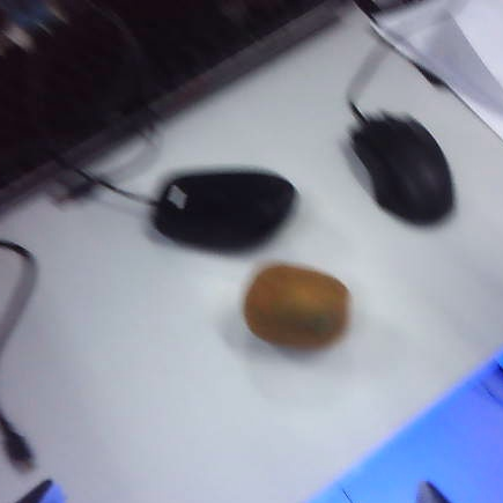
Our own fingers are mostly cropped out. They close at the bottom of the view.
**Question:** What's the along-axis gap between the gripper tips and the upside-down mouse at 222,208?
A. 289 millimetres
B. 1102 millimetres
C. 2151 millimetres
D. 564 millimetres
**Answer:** A

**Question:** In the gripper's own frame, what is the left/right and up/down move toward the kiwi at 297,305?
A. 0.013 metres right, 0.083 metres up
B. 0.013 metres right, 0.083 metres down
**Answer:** B

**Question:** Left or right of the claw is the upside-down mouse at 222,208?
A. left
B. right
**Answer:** A

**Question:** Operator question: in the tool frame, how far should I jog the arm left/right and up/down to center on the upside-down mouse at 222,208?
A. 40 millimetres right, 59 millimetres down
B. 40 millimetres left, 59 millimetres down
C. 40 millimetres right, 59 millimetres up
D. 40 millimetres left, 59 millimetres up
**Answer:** B

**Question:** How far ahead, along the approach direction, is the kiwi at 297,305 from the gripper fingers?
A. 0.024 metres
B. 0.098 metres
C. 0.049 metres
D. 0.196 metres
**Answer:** D

